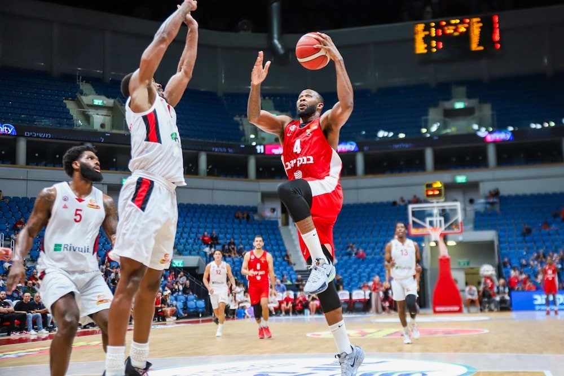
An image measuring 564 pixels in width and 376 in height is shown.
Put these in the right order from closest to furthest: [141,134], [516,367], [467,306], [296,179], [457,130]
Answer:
1. [141,134]
2. [296,179]
3. [516,367]
4. [467,306]
5. [457,130]

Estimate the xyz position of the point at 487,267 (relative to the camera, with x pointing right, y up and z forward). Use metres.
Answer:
(9.04, -3.52, 25.84)

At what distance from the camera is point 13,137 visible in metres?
25.2

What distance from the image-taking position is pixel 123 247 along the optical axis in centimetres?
420

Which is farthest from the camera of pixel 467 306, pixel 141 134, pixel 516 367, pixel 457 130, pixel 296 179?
pixel 457 130

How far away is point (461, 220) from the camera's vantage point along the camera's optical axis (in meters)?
24.1

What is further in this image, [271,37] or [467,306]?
[271,37]

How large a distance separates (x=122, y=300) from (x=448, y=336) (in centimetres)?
803

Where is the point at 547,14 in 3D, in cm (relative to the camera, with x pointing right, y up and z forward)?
(1454, 947, 3209)

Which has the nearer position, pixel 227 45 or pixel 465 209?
pixel 465 209

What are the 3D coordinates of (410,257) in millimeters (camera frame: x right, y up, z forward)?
(2349, -1275, 10727)

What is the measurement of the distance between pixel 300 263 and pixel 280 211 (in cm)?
463

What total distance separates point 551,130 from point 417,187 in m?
6.96

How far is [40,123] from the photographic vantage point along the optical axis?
24.9 metres

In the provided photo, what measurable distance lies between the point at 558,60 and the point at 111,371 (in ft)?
110

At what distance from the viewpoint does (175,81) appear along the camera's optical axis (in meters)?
5.09

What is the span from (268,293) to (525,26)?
87.5 feet

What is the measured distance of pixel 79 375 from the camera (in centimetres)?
638

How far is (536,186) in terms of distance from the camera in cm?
2988

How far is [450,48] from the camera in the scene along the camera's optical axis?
31891 mm

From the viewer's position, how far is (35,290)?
639 inches

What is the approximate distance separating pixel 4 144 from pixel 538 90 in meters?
27.0
